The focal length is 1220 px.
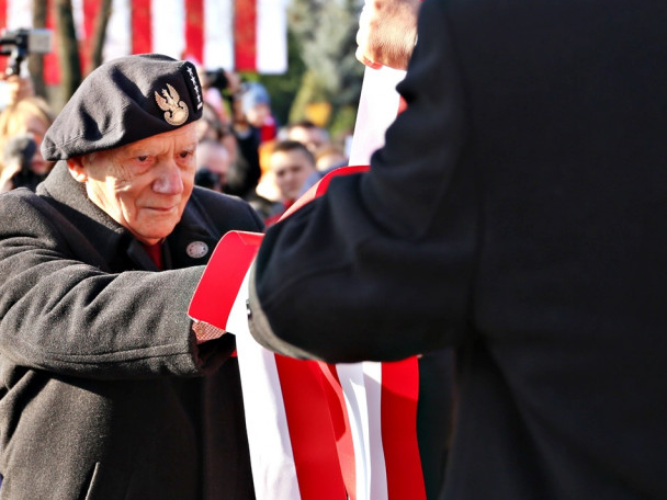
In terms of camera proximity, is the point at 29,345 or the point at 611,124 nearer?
the point at 611,124

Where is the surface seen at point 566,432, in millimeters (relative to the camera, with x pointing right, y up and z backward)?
(273, -214, -1466)

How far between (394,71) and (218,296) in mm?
577

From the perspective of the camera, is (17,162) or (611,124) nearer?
(611,124)

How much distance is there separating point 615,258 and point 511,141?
0.18 m

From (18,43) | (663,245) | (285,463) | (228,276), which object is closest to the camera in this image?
(663,245)

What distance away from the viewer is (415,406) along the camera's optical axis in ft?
8.29

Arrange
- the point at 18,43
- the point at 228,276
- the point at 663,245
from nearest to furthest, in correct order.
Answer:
the point at 663,245
the point at 228,276
the point at 18,43

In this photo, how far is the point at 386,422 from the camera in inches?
99.5

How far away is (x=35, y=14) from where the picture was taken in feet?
58.8

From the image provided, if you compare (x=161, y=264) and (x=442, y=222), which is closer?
(x=442, y=222)

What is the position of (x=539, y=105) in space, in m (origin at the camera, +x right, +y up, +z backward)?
(0.24, 0.17, -1.44)

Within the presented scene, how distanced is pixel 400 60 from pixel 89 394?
1.11 m

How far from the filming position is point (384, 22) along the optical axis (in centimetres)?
192

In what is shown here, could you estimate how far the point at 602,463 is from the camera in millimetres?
1458

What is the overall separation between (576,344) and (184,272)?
1.02 meters

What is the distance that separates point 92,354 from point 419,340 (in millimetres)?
1021

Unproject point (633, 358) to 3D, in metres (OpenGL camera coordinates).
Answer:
(0.34, -0.12, -1.44)

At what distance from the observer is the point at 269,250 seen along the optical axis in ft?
5.36

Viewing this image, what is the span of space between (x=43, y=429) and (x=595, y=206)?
1593 millimetres

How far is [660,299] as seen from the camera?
4.70ft

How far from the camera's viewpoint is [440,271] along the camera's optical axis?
1459mm

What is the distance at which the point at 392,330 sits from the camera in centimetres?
151
